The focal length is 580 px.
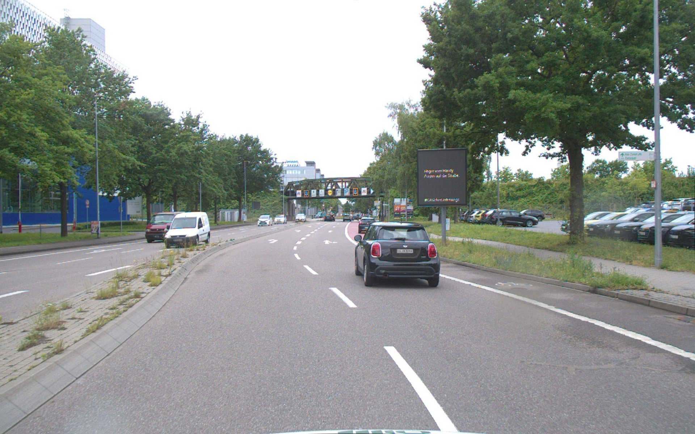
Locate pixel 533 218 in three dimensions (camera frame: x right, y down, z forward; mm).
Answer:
(15730, 455, 51050)

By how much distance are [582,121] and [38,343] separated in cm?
2229

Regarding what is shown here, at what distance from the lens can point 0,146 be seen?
115 feet

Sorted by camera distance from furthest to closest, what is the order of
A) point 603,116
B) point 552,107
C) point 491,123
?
1. point 491,123
2. point 603,116
3. point 552,107

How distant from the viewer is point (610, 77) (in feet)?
82.8

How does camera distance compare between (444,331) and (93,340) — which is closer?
(93,340)

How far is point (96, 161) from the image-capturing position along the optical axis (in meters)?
43.9

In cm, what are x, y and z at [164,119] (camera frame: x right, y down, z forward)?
(-2163, -1021, 6692)

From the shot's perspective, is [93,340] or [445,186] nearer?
[93,340]

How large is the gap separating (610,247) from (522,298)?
501 inches

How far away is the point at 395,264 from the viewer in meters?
12.1

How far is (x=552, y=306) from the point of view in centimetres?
1046

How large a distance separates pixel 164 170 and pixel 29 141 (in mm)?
25003

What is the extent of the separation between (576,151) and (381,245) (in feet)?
54.2

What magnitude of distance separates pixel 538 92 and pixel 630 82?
29.3 ft

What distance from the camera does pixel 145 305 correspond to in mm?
9085

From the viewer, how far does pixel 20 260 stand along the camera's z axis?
25.3 metres

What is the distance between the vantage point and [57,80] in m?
39.0

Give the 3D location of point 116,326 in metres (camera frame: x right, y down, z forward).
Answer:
(-2.98, 1.36, 7.34)

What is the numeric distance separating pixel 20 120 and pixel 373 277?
3092 centimetres

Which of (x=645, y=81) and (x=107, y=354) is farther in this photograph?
(x=645, y=81)

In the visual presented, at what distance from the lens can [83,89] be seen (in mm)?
43769

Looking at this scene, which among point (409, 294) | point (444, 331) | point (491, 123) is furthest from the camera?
point (491, 123)
